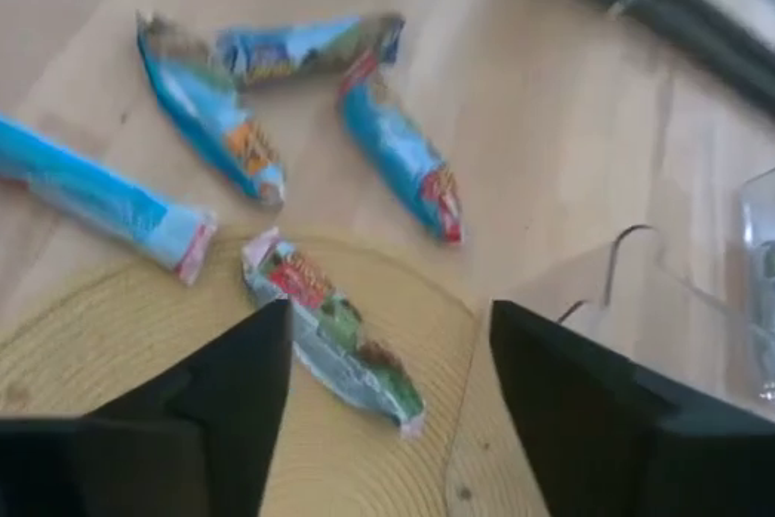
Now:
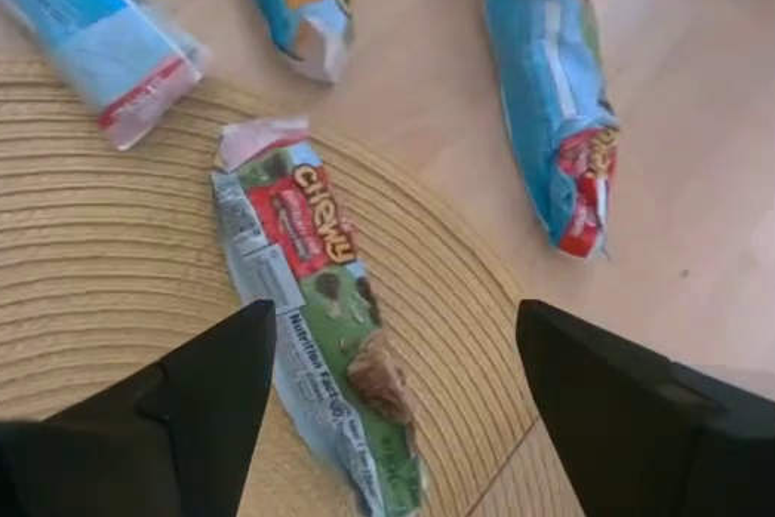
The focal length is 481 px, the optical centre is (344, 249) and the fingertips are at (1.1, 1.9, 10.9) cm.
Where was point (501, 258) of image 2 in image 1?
[415, 260]
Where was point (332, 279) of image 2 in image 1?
[328, 305]
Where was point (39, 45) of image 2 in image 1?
[131, 245]
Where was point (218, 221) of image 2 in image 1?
[254, 299]
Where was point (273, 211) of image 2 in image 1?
[284, 282]
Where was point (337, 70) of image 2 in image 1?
[284, 195]
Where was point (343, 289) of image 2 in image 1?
[336, 308]
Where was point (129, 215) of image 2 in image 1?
[206, 316]
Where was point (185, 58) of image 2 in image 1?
[206, 221]
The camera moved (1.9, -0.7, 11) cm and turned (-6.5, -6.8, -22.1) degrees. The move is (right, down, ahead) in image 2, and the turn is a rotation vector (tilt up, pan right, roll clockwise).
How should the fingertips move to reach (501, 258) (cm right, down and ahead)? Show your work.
In image 1: (415, 260)
Lens distortion: small
With the camera's turn undone = (415, 260) rotated by (6.5, 6.8, 22.1) degrees = (474, 244)
Parallax in x = 474 - 501 = -27 px
Pixels from centre = 474 - 344 = 130 px
Depth = (focal length * move right - pixels from centre * move ahead) / parallax = (481 * 1.9 - 130 * 11) / (-27) = (913.9 - 1430) / (-27) = -516.1 / (-27) = 19.1 cm
Right of the camera = (x - centre x) * depth / focal length = (501 - 344) * 19.1 / 481 = 6.2 cm
Down from the camera = (y - centre y) * depth / focal length = (258 - 249) * 19.1 / 481 = 0.4 cm
Offset = (right, down, depth) - fingertips = (6.2, 0.4, 19.1) - (1.1, 1.9, 10.9) = (5.1, -1.5, 8.2) cm
Is that point where the fingertips would close? no
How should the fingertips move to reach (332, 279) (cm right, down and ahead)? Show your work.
In image 1: (328, 305)
Lens distortion: small
With the camera's turn undone = (328, 305) rotated by (6.5, 6.8, 22.1) degrees = (374, 252)
Parallax in x = 374 - 332 = 42 px
Pixels from centre = 374 - 344 = 30 px
Depth = (focal length * move right - pixels from centre * move ahead) / parallax = (481 * 1.9 - 30 * 11) / 42 = (913.9 - 330) / 42 = 583.9 / 42 = 13.9 cm
Right of the camera = (x - centre x) * depth / focal length = (332 - 344) * 13.9 / 481 = -0.3 cm
Down from the camera = (y - centre y) * depth / focal length = (279 - 249) * 13.9 / 481 = 0.9 cm
Offset = (right, down, depth) - fingertips = (-0.3, 0.9, 13.9) - (1.1, 1.9, 10.9) = (-1.4, -1.0, 3.0) cm
Is that point where the fingertips would close? no
